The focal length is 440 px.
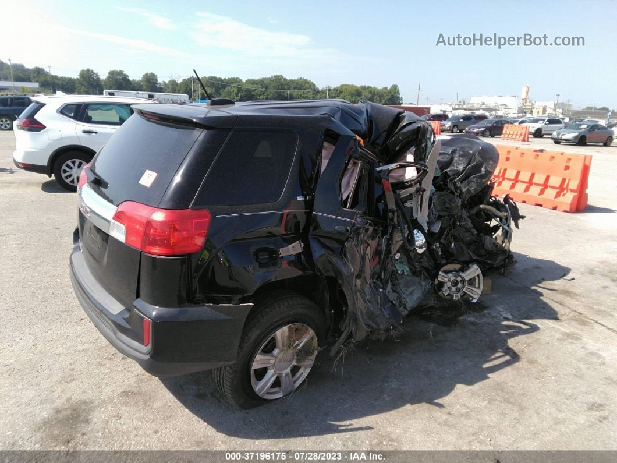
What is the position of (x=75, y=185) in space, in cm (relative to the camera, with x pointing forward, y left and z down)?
(882, 468, -92)

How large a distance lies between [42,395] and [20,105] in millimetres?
23730

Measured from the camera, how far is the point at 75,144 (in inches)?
329

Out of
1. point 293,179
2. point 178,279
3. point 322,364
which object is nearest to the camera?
point 178,279

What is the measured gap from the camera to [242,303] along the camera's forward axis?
259cm

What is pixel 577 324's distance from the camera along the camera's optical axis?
4426 mm

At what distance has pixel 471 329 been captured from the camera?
168 inches

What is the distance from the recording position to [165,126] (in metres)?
2.83

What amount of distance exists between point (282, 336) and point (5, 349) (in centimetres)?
226

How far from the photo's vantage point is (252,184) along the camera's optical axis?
2682mm

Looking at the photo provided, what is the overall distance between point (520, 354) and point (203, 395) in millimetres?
2706

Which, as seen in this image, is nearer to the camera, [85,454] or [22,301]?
[85,454]

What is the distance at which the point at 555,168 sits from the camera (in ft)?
30.8

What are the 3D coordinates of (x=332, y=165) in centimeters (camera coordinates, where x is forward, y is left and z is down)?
(304, -17, -46)

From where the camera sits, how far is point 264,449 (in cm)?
265

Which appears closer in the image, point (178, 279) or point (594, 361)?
point (178, 279)

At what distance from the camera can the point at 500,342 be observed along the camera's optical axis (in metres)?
4.05

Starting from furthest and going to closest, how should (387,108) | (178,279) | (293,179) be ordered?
1. (387,108)
2. (293,179)
3. (178,279)

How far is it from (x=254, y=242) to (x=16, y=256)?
4097 mm

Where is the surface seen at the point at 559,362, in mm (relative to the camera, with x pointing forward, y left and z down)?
(3738, -2135, 1113)

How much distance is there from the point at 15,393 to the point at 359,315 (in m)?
2.42

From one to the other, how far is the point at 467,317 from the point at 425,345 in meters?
0.84
